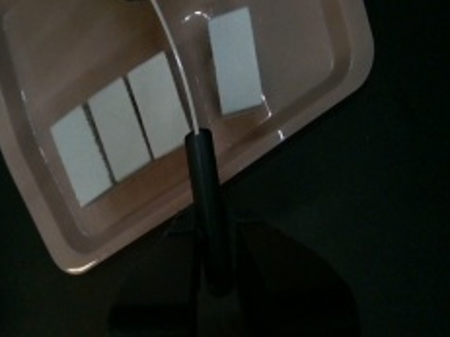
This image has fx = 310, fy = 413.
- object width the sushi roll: 2.0 cm
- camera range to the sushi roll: 14.6 cm
